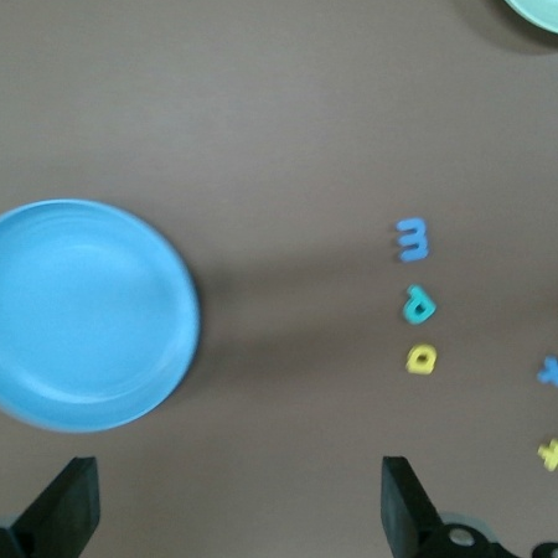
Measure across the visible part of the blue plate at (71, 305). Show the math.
True size ≈ 19.6 cm
Edges: (71, 200), (71, 430)
Size in pixels = 430 − 200 = 230 px
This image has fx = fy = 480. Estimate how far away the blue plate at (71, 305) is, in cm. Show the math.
Distance = focal length × true size / size in pixels = 480 × 19.6 / 230 = 40.9 cm
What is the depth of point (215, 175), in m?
0.405
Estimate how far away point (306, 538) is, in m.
0.479
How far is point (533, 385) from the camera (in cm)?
47.1
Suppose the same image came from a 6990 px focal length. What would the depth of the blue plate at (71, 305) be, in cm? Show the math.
Distance = focal length × true size / size in pixels = 6990 × 19.6 / 230 = 595.7 cm
